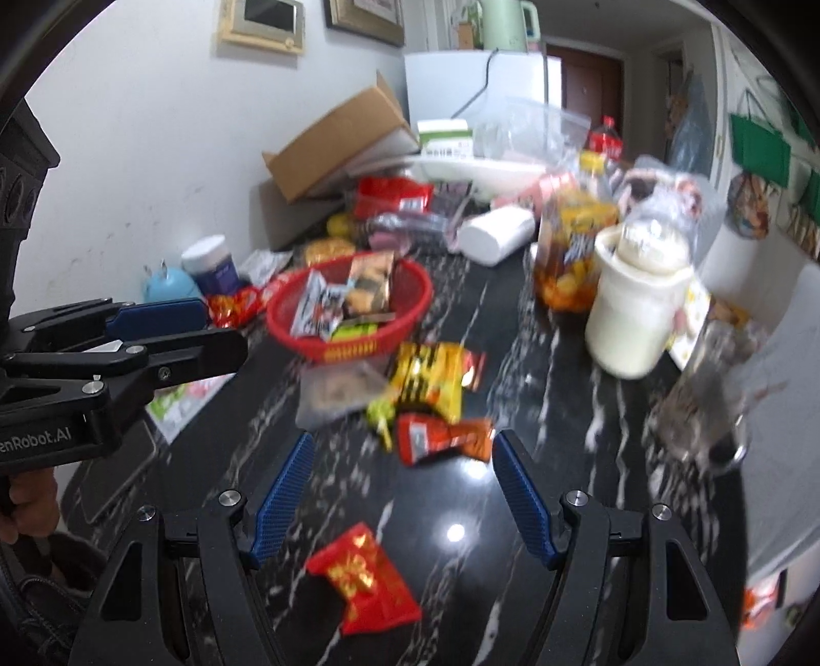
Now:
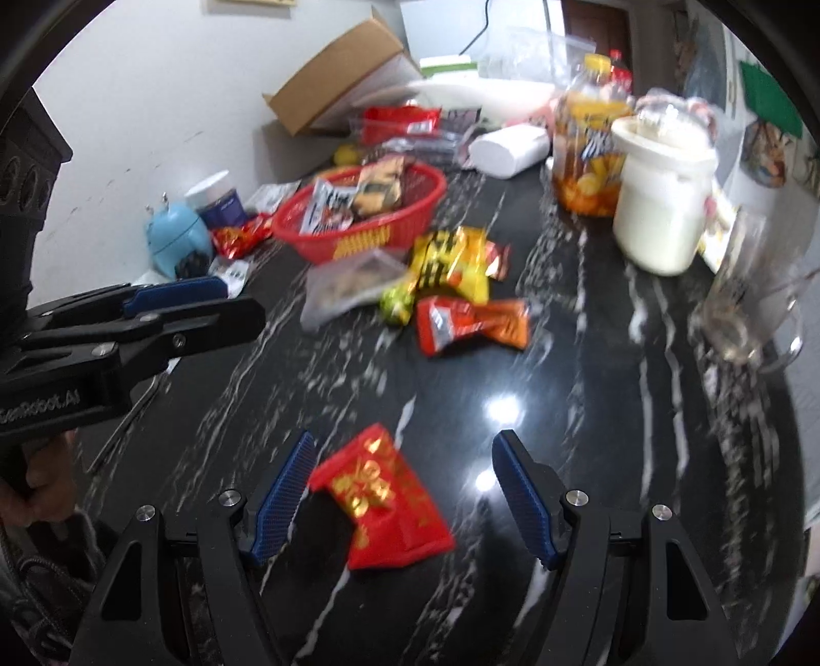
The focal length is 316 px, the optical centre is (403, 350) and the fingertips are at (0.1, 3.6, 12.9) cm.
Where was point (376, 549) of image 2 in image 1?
[363, 621]
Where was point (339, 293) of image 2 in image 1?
[329, 394]
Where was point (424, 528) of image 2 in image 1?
[399, 606]
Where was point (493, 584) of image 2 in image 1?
[452, 644]
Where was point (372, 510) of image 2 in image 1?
[360, 593]
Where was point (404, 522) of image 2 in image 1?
[384, 602]
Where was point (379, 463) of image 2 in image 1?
[364, 556]
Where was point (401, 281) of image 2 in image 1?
[385, 396]
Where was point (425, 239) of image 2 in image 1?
[409, 349]
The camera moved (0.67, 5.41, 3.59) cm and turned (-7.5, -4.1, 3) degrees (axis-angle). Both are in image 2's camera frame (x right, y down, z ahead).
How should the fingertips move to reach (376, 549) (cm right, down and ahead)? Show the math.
Match in image 1: (363, 621)
Lens distortion: too large to triangulate
Depth by eye: about 12.2 cm
Right of the camera: about -1.2 cm
Down from the camera: about 9.0 cm
Offset = (right, down, depth) - fingertips = (-1.2, 9.0, 12.2) - (0.1, 3.6, 12.9) = (-1.3, 5.4, -0.7) cm
Between the fingers? no
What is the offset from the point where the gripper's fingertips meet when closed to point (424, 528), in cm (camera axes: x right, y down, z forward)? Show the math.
Match in image 1: (399, 606)
Lens distortion: too large to triangulate
Depth by eye: about 13.5 cm
Right of the camera: about 1.0 cm
Down from the camera: about 8.6 cm
Offset = (right, down, depth) - fingertips = (1.0, 8.6, 13.5) - (0.1, 3.6, 12.9) = (0.9, 5.0, 0.6) cm
Between the fingers? no
